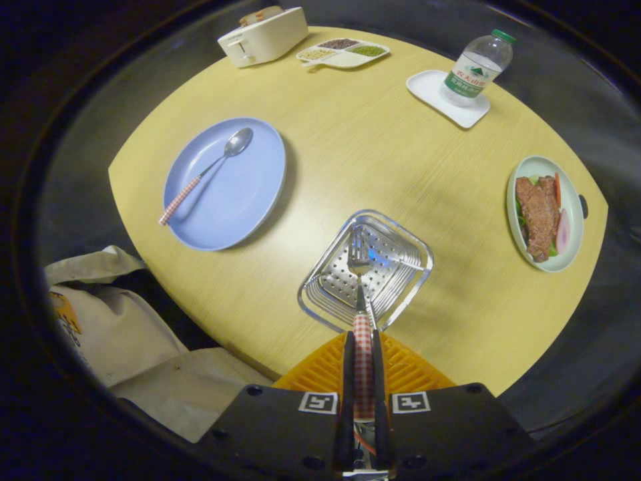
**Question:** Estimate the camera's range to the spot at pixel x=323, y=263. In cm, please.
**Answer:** Around 27.0 centimetres.

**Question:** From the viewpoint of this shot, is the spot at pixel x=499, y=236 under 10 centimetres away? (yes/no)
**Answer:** No.

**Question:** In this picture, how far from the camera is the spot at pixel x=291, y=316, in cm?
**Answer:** Around 28.9 centimetres.

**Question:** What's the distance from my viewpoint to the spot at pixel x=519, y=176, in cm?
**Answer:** Around 22.4 centimetres.

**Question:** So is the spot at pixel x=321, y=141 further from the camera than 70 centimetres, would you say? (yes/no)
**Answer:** No.

